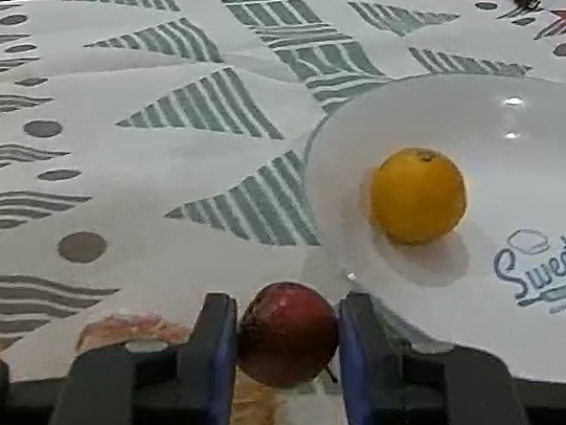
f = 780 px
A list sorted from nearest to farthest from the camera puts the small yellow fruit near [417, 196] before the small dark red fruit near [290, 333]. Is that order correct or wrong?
wrong
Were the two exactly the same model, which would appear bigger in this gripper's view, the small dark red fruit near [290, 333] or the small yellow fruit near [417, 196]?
the small dark red fruit
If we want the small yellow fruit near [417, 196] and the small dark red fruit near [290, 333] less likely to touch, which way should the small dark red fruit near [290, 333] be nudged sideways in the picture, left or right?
left
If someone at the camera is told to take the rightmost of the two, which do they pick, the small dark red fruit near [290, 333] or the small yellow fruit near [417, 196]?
the small yellow fruit
